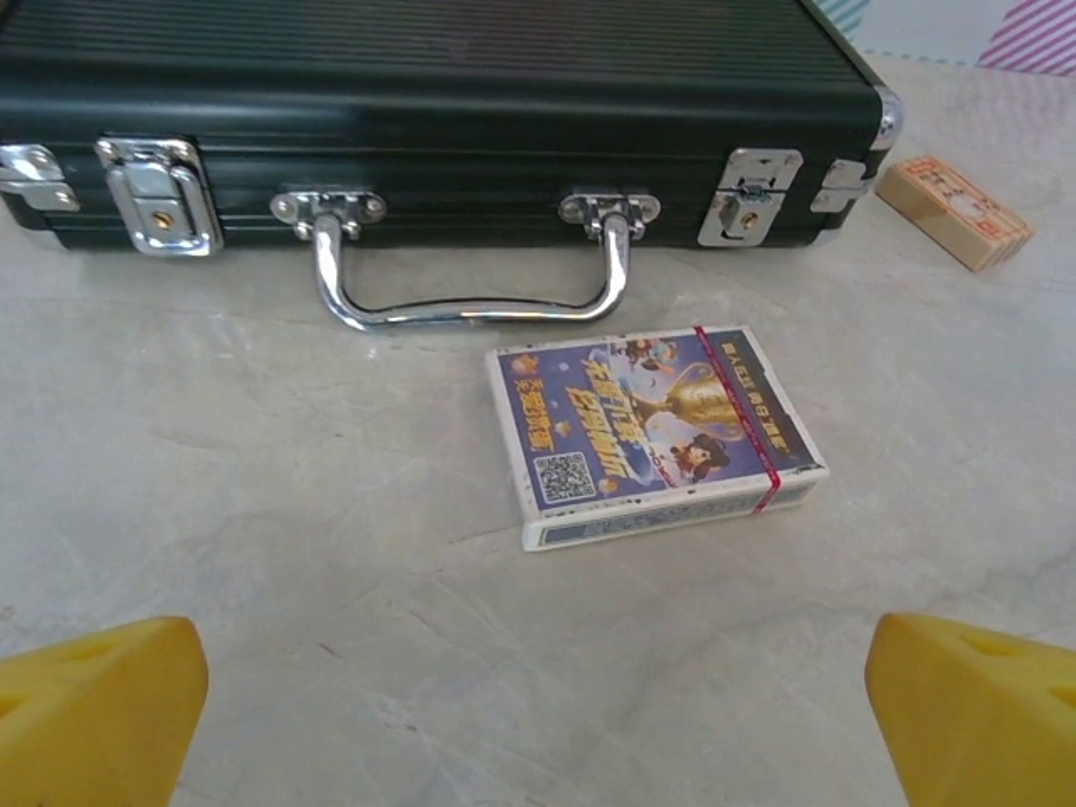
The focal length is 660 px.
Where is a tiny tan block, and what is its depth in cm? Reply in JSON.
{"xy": [954, 210], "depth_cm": 28.0}
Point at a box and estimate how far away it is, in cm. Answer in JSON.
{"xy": [636, 432], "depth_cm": 18.7}
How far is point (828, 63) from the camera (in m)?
0.234
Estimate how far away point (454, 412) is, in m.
0.207
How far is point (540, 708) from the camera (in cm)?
15.8
